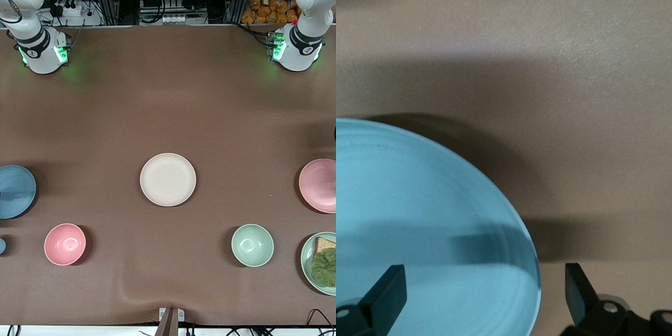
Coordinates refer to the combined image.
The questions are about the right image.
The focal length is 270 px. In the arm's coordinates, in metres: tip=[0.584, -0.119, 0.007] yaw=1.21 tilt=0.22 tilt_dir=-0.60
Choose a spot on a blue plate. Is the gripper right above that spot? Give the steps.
Blue plate: pixel (398, 224)
Spot straight below the gripper: (488, 256)
Offset right in the image ≈ -0.056 m
Offset up in the image ≈ 0.022 m
Image right, in the arm's axes = (cos(yaw), sin(yaw)) = (cos(1.21), sin(1.21)) = (0.353, 0.936)
Image up, in the arm's axes = (-sin(yaw), cos(yaw)) = (-0.936, 0.353)
Move = offset right * image right + offset up * image up = -0.056 * (0.353, 0.936) + 0.022 * (-0.936, 0.353) = (-0.040, -0.045) m
Target = tip + move = (0.584, -0.119) + (-0.040, -0.045) = (0.544, -0.164) m
Length of the move = sqrt((-0.040)^2 + (-0.045)^2) = 0.060 m
Lined up (within 0.02 m)? 0.060 >= 0.02, so no
